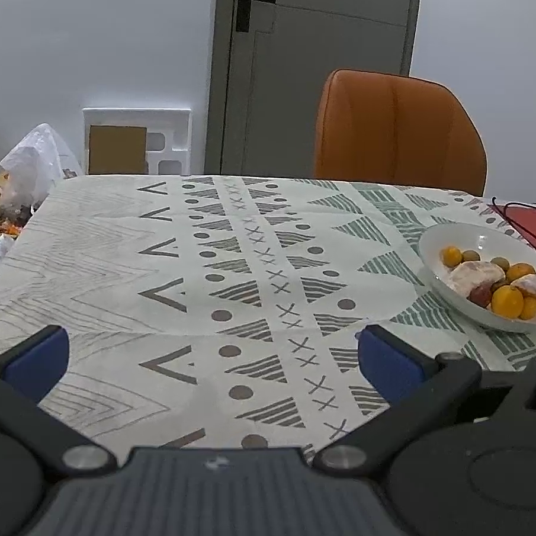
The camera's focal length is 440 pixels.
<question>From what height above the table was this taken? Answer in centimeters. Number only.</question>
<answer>25.4</answer>
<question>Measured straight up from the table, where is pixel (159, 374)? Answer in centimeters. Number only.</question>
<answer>0.0</answer>
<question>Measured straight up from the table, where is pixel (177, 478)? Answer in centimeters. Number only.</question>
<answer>19.5</answer>
